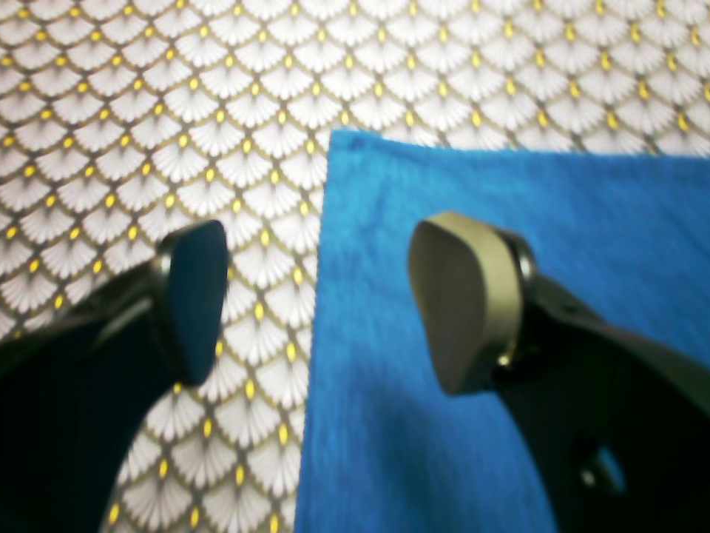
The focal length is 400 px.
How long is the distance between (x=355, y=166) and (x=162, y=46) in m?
0.155

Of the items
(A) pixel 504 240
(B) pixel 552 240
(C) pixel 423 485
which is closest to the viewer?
(A) pixel 504 240

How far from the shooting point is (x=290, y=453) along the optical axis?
0.194m

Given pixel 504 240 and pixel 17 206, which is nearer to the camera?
pixel 504 240

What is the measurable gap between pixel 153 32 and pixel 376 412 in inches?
10.83

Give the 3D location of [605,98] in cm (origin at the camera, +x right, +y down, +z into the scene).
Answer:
(14.4, -9.7, 24.0)

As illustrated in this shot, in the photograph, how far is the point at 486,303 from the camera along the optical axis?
7.8 cm

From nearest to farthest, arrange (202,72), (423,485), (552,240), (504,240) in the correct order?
(504,240) < (423,485) < (552,240) < (202,72)

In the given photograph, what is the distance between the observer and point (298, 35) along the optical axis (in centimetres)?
25.7

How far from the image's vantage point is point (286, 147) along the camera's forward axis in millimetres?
236

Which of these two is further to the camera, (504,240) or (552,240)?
(552,240)

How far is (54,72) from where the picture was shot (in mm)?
251

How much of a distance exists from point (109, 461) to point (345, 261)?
0.509ft

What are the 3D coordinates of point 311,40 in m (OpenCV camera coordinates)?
(-0.028, -0.144, 0.255)

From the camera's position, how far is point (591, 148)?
0.232m

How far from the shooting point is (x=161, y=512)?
0.187 m

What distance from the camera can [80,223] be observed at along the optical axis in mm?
224

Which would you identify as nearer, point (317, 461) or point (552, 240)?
point (317, 461)

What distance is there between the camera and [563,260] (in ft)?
0.707

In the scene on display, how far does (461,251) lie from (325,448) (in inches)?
5.70

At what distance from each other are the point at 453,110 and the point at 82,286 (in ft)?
0.770

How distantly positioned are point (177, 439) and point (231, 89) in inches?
8.03

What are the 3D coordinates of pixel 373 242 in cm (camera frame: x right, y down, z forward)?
(1.0, -1.3, 21.9)
